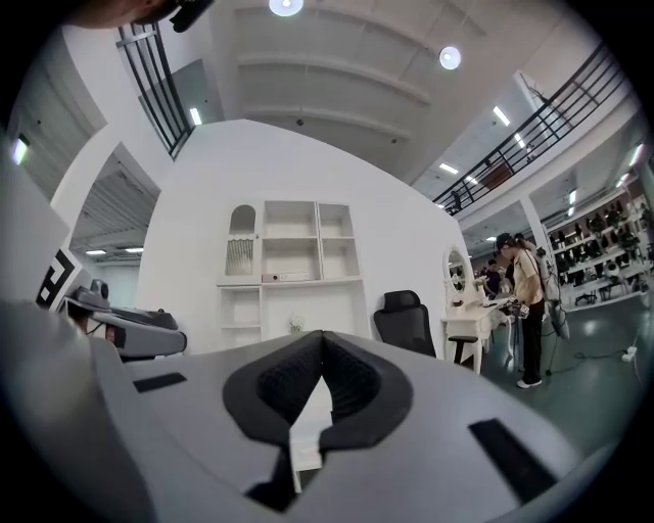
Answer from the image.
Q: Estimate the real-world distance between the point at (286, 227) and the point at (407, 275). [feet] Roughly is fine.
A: 4 ft
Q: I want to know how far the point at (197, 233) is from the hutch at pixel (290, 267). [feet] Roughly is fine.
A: 3 ft
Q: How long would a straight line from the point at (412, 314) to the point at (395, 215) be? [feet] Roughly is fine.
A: 4 ft
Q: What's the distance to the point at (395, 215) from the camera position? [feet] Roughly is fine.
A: 5 ft
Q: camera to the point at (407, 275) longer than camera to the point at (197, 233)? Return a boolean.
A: true
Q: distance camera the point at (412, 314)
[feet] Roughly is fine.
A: 4 ft
